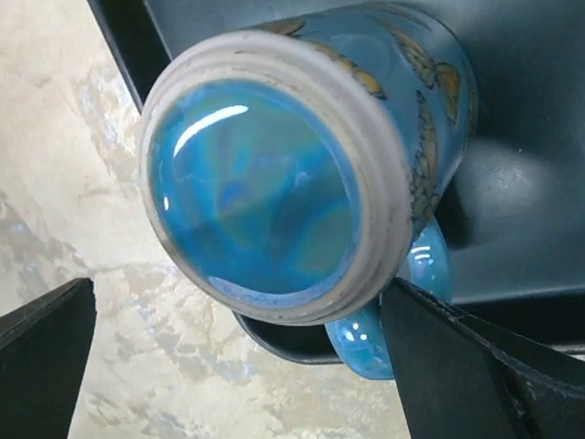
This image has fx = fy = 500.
- Should you shift left or right to be lined up with the blue mug at x=304, y=138? Reply in plain English.
- For alignment with the blue mug at x=304, y=138, the direction of travel is right.
